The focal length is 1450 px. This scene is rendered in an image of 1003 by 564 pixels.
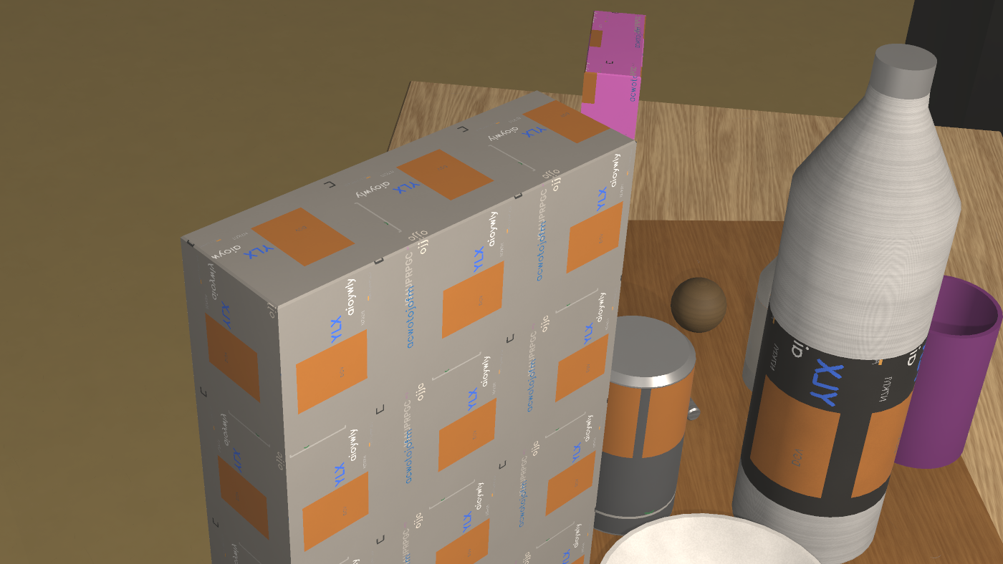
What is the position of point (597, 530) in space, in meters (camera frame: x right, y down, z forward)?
(0.058, 0.150, 0.876)

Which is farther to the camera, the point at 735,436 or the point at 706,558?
the point at 735,436

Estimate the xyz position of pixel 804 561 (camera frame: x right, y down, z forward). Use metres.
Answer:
(0.174, 0.161, 0.835)

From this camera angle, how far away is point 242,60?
3.08 m

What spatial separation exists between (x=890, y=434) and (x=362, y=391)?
1.214 feet

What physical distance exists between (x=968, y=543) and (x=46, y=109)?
235.9cm

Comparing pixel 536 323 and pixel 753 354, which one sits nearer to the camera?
pixel 536 323

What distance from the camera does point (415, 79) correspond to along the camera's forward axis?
9.984 ft

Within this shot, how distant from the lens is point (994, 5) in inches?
100.72

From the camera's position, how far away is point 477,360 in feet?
2.01

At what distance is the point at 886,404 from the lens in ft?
2.61

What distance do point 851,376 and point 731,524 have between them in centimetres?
13.2

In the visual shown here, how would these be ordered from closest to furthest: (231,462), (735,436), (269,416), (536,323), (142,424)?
(269,416), (231,462), (536,323), (735,436), (142,424)

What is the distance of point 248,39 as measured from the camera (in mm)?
3163

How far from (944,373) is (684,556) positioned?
20.0 centimetres

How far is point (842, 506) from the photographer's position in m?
0.83

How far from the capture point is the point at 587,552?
761 mm

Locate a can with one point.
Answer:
[643,424]

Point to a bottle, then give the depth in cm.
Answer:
[849,315], 75.8 cm
